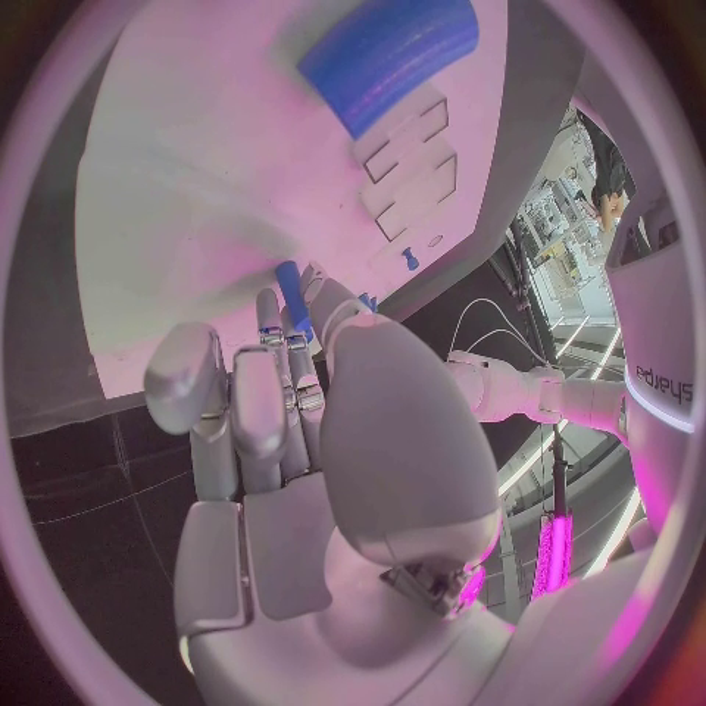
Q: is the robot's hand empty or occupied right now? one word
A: occupied
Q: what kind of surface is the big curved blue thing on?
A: a pale, flat tabletop
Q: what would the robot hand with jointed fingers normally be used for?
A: gripping and handling objects
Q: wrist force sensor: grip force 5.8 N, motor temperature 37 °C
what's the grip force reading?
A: the grip force is 5.8 N.
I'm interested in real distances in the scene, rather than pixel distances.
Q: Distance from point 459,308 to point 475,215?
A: 505 mm
